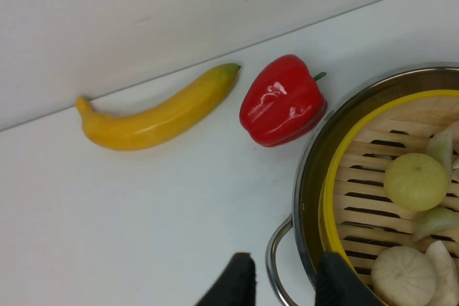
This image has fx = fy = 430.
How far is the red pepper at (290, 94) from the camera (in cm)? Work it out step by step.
True size ≈ 8.9 cm
Edges: (260, 144), (307, 67)
Size in the image = √((307 - 260)² + (144 - 67)²) = 90 px
Depth = focal length · true size / size in the image = 430 · 8.9 / 90 = 42.5 cm
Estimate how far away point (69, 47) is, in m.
0.418
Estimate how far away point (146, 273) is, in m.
0.437
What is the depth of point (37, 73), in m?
0.437
